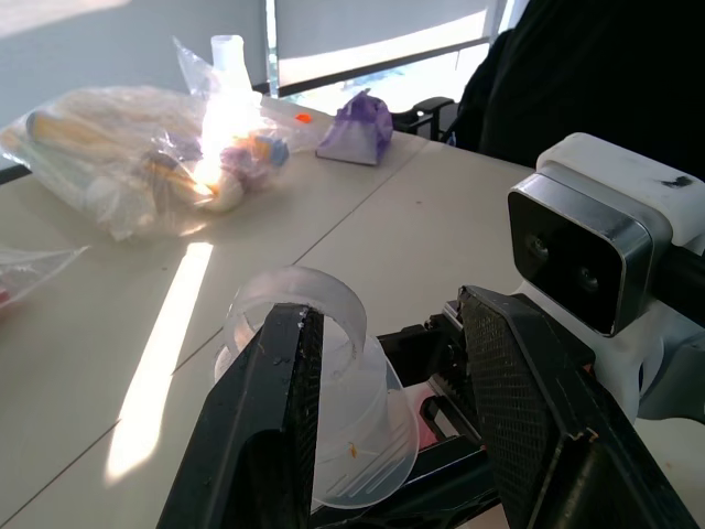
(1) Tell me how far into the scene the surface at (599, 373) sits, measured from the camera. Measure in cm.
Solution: Depth: 14.2 centimetres.
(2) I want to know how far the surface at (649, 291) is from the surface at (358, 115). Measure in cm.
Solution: Approximately 56.2 centimetres.
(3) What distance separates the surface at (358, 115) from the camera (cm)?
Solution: I'd say 62.6 centimetres.
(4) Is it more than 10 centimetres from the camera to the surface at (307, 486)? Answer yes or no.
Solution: No
